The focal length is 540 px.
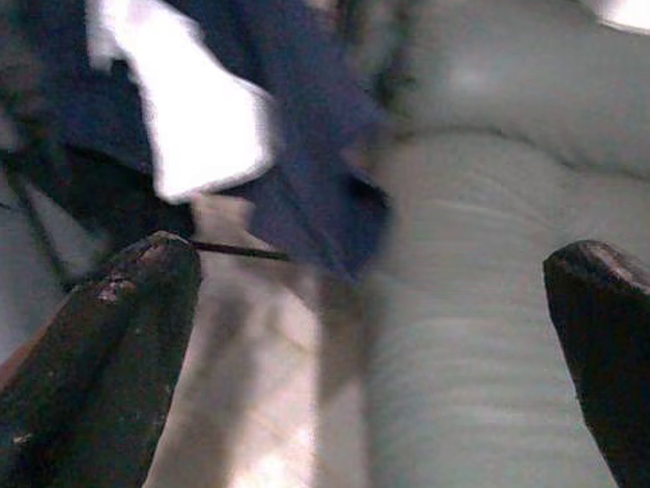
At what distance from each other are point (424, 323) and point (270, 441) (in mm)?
469

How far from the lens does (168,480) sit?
0.834 m

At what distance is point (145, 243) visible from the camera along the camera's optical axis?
0.094 metres

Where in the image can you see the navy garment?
[302,109]

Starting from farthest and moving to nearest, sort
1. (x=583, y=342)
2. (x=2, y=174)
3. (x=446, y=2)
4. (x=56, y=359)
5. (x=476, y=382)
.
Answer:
(x=446, y=2)
(x=476, y=382)
(x=2, y=174)
(x=583, y=342)
(x=56, y=359)

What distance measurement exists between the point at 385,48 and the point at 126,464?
2.774ft

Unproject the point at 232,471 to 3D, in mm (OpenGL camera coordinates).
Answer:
(-142, -350, -850)

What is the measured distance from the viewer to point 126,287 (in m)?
0.076

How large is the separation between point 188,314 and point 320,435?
0.854m

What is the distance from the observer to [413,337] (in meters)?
0.522

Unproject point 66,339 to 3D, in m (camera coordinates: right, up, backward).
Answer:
(-0.031, -0.012, -0.066)

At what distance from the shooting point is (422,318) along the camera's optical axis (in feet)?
1.745

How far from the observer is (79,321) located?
70mm

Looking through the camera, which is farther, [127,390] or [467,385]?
[467,385]

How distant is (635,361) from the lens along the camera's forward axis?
7.5 centimetres

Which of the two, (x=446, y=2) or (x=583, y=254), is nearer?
(x=583, y=254)

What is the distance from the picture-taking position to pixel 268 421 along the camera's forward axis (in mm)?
906
